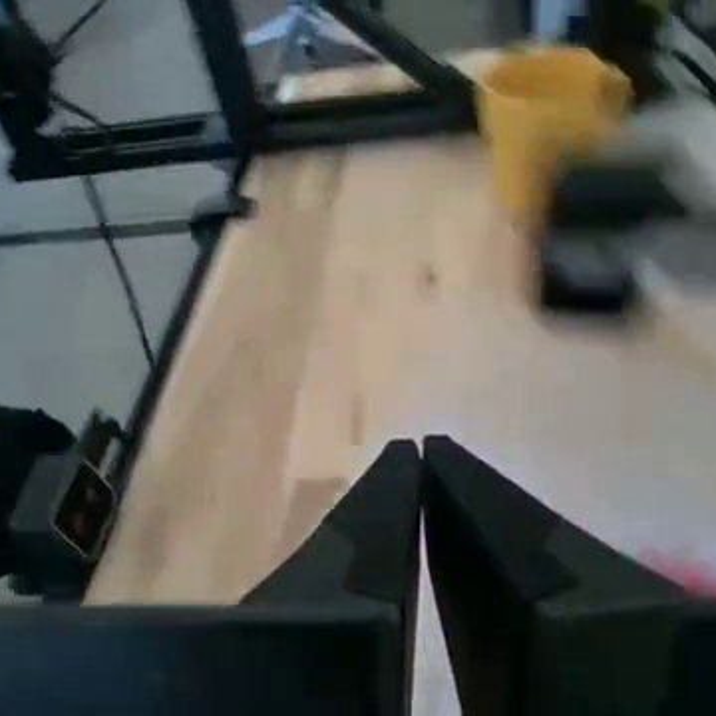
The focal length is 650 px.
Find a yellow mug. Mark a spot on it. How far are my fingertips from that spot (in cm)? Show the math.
Where the fingertips would meet: pixel (427, 470), depth ~ 10.9 cm
Yellow mug: pixel (557, 116), depth ~ 46.3 cm
Forward = object depth - fingertip depth = 46.3 - 10.9 = 35.4 cm
Right of the fingertips ~ 12.8 cm
Down from the fingertips ~ -19.4 cm
Total distance = sqrt(forward**2 + right**2 + down**2) = sqrt(35.4**2 + 12.8**2 + (-19.4)**2) = 42.3 cm
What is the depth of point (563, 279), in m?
0.18
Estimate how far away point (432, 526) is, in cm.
8.7
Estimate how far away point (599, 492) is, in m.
0.34
